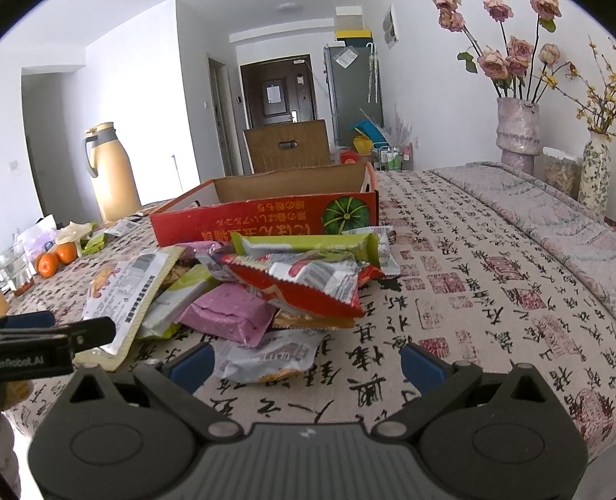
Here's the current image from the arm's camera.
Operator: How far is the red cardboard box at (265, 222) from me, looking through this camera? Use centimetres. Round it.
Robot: It's about 36 cm away.
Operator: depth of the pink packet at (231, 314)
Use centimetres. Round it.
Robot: Close to 23 cm.
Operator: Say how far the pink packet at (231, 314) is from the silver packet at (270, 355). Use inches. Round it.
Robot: That's roughly 2 in.
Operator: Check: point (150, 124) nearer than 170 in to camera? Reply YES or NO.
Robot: YES
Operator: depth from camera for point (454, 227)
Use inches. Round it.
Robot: Looks like 15 in.
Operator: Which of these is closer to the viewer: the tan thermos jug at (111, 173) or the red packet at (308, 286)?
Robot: Pretty sure it's the red packet.
